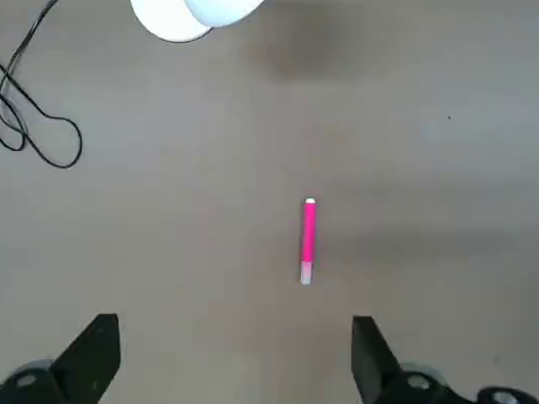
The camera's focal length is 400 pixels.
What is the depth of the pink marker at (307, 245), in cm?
62.3
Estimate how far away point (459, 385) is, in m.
0.637
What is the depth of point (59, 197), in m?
0.613
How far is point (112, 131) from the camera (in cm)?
60.2
